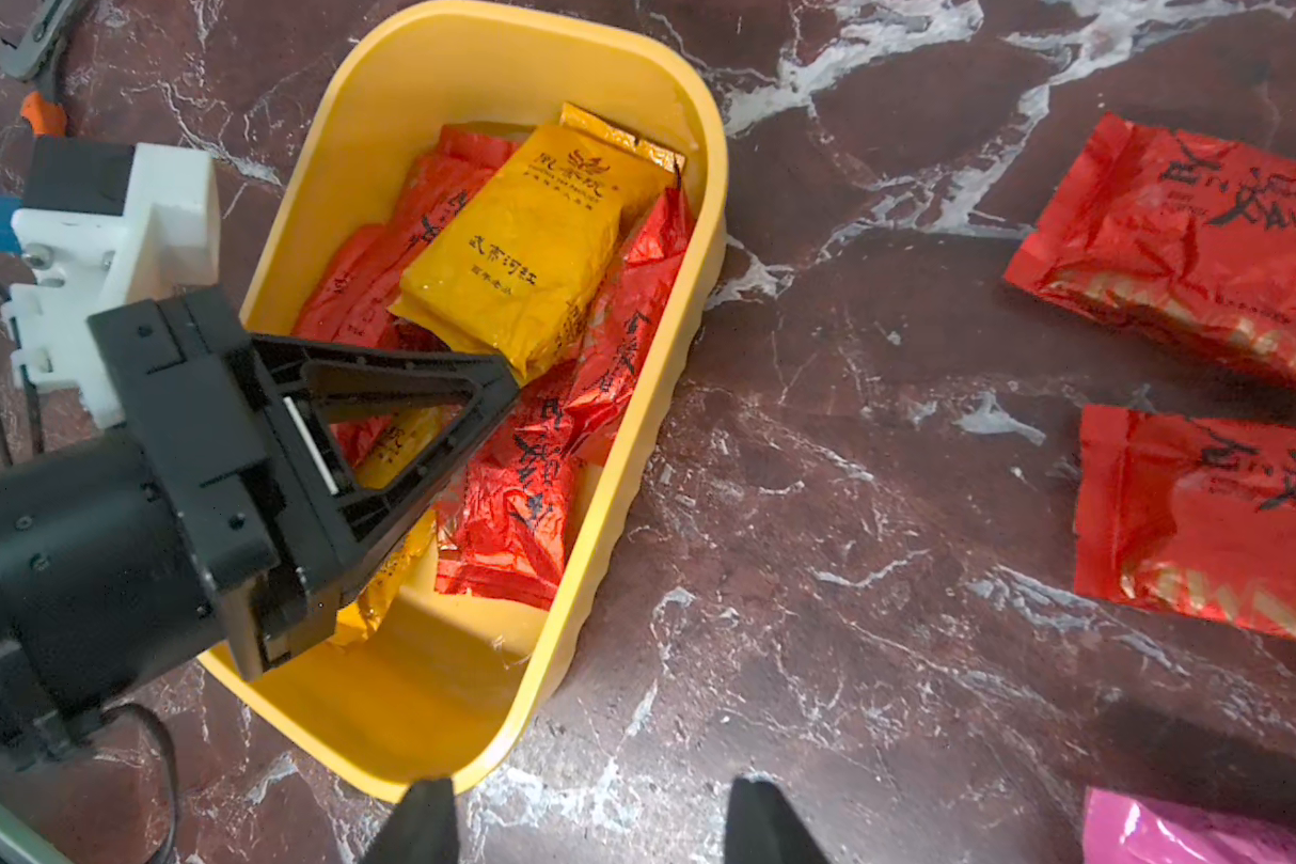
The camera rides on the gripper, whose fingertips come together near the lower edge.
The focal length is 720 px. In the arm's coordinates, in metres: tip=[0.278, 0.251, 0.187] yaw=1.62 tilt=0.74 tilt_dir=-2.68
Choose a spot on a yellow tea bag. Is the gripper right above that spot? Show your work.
Yellow tea bag: at (523, 254)
Spot straight below the gripper: (758, 660)
Error right in the picture ~ -0.069 m
Error up in the picture ~ 0.129 m
Picture right, in the arm's axes = (cos(yaw), sin(yaw)) = (cos(1.62), sin(1.62)) = (-0.049, 0.999)
Picture up, in the arm's axes = (-sin(yaw), cos(yaw)) = (-0.999, -0.049)
Move = error right * picture right + error up * picture up = -0.069 * (-0.049, 0.999) + 0.129 * (-0.999, -0.049) = (-0.125, -0.075) m
Target = tip + move = (0.278, 0.251) + (-0.125, -0.075) = (0.153, 0.176) m
Length of the move = sqrt((-0.125)**2 + (-0.075)**2) = 0.146 m
Lined up (within 0.02 m)? 0.146 >= 0.02, so no
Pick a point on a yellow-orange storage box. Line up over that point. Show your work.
Yellow-orange storage box: at (422, 729)
Spot straight below the gripper: (758, 660)
Error right in the picture ~ -0.115 m
Error up in the picture ~ -0.025 m
Picture right, in the arm's axes = (cos(yaw), sin(yaw)) = (cos(1.62), sin(1.62)) = (-0.049, 0.999)
Picture up, in the arm's axes = (-sin(yaw), cos(yaw)) = (-0.999, -0.049)
Move = error right * picture right + error up * picture up = -0.115 * (-0.049, 0.999) + (-0.025) * (-0.999, -0.049) = (0.031, -0.114) m
Target = tip + move = (0.278, 0.251) + (0.031, -0.114) = (0.309, 0.137) m
Length of the move = sqrt(0.031**2 + (-0.114)**2) = 0.118 m
Lined up to begin with (within 0.02 m)? 0.118 >= 0.02, so no
